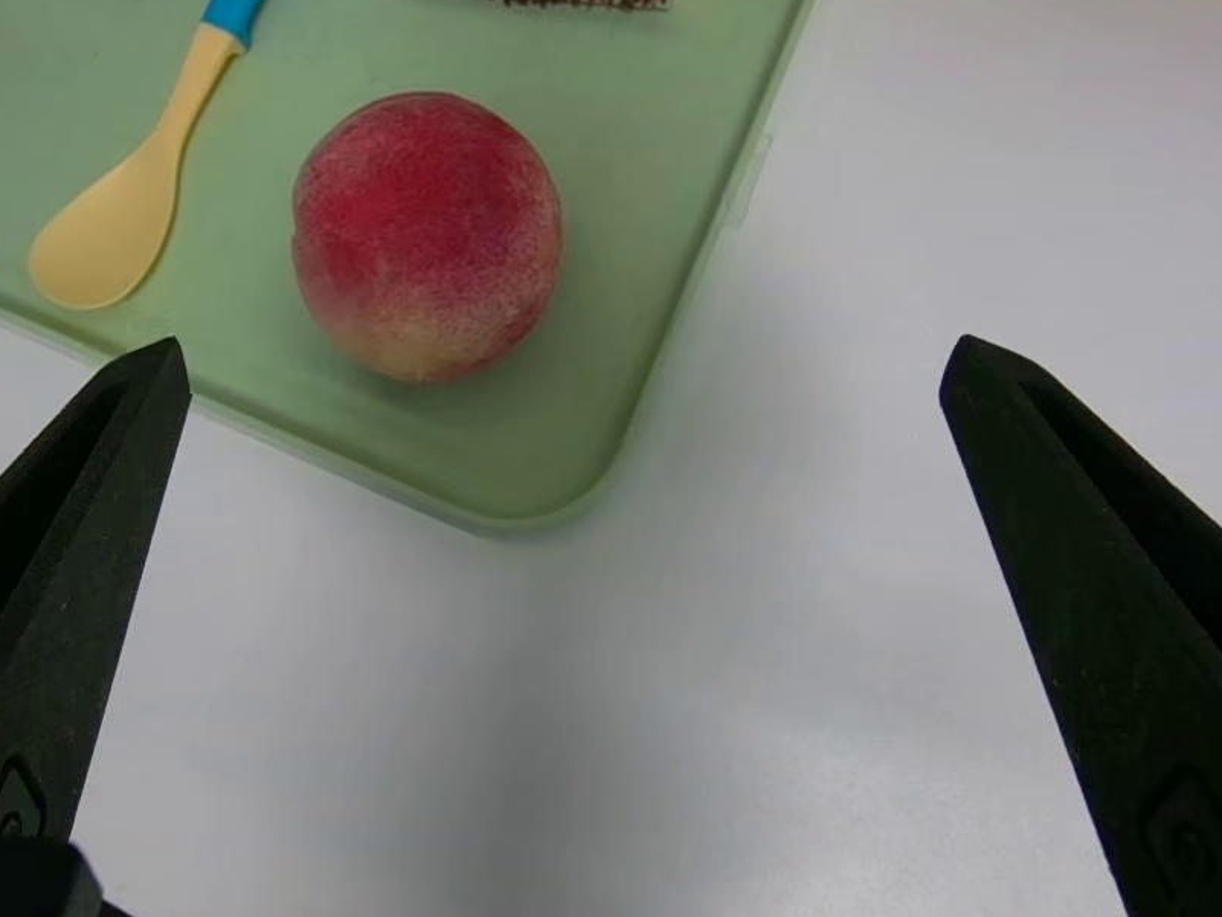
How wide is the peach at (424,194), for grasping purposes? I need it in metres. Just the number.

0.068

